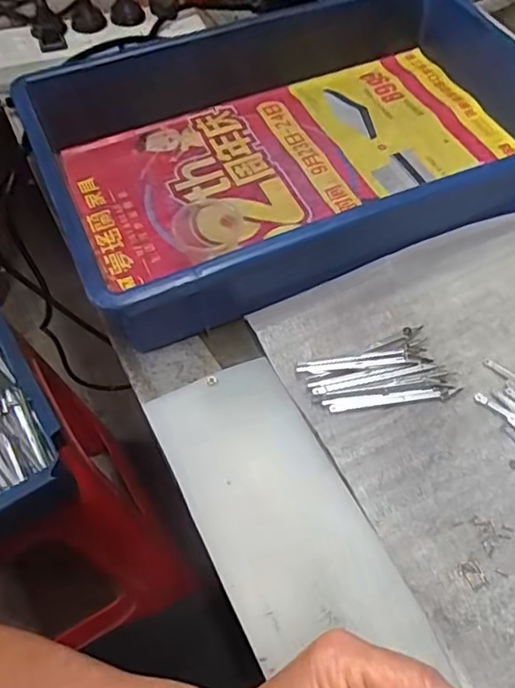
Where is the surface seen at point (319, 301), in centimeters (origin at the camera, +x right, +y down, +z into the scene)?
(4.7, -3.1, 44.9)

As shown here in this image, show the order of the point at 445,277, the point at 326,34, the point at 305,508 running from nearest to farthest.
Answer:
the point at 305,508, the point at 445,277, the point at 326,34

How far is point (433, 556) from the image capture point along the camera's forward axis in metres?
0.340

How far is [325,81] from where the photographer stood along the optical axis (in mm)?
627

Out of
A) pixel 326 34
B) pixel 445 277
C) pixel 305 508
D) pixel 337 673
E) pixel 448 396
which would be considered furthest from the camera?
pixel 326 34

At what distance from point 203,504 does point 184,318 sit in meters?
0.131

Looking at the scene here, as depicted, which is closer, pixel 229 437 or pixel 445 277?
pixel 229 437

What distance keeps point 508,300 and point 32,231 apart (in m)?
0.900

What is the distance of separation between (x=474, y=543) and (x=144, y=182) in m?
0.402

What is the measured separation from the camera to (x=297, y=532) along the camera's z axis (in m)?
0.352

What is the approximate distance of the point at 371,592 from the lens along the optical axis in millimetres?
324

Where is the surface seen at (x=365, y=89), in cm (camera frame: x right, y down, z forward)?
(11.0, -25.3, 60.8)

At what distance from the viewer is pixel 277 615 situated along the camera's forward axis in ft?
1.060

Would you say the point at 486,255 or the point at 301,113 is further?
the point at 301,113

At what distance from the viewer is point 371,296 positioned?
0.456 m

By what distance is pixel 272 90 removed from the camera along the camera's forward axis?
612 millimetres

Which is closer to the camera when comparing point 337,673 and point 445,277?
point 337,673

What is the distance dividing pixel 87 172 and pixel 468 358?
0.376 m

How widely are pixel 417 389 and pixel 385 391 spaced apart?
2.3 centimetres

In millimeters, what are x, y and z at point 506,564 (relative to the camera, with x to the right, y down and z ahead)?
(150, 133, 335)

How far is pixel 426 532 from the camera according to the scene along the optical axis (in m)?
0.349

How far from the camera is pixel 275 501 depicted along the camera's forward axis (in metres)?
0.367

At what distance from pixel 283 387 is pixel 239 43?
1.105 feet
